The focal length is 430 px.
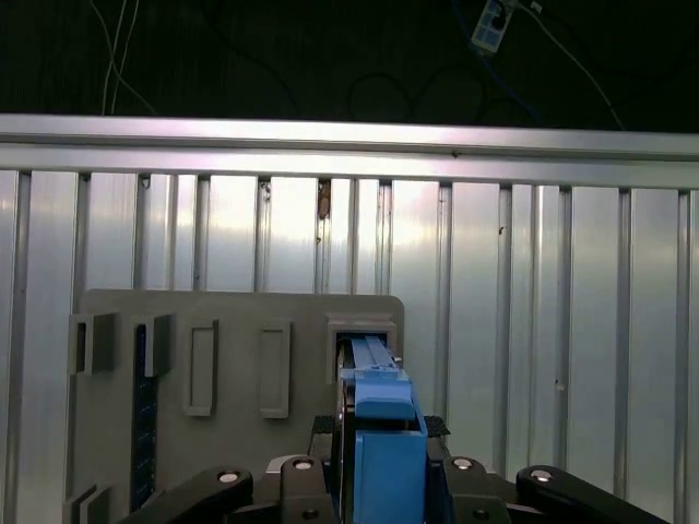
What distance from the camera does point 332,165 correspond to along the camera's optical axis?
285 millimetres

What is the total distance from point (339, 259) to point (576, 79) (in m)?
1.150

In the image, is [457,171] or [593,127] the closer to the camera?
[457,171]

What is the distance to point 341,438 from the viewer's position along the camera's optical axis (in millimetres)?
140

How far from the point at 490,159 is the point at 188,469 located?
0.918 feet

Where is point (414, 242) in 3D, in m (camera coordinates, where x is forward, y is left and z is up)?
(0.285, -0.044, 0.017)

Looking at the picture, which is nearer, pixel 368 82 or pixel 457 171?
pixel 457 171

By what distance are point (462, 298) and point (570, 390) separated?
0.093m

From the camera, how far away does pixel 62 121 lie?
0.931 ft

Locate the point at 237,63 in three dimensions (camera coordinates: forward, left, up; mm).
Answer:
(1126, 288, 536)

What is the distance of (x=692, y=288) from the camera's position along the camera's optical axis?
0.932 feet

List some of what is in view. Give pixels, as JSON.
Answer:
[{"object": "disk", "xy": [371, 361]}]

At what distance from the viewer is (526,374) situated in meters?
0.283

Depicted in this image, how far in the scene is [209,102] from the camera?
112.5 cm

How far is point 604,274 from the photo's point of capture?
284 millimetres

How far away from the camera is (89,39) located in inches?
44.62

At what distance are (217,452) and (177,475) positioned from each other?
3.0 cm

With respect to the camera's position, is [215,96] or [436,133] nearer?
[436,133]
